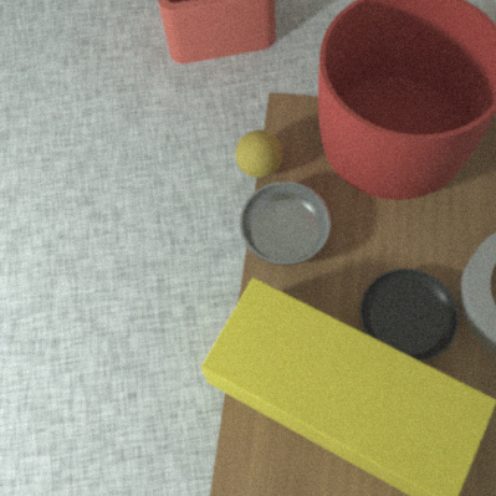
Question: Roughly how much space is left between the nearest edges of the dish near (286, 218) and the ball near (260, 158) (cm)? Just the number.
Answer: 1

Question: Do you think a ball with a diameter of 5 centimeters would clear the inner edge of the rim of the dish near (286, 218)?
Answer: Yes

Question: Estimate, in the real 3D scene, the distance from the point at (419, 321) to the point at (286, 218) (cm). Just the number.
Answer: 13

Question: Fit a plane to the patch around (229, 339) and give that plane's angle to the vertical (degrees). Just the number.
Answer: 90

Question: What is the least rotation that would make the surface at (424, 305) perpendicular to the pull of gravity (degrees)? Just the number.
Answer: 0

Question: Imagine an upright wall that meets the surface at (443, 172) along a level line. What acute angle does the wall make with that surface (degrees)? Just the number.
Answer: 5

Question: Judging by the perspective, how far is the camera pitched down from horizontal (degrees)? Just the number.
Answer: 67

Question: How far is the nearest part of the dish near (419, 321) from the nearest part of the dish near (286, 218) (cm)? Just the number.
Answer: 5

